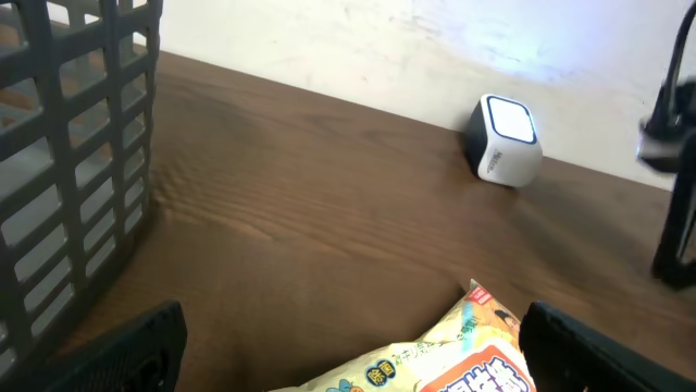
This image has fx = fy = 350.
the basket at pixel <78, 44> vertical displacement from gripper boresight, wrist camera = up 0.066 m
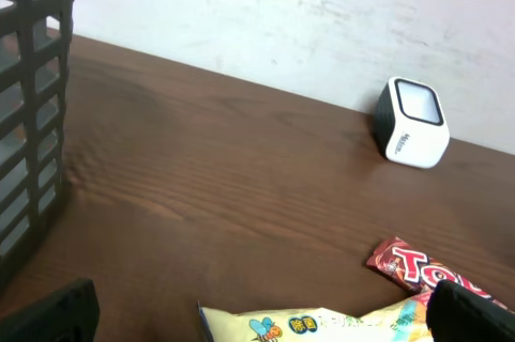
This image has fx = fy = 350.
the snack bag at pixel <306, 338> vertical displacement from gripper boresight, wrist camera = down 0.103 m
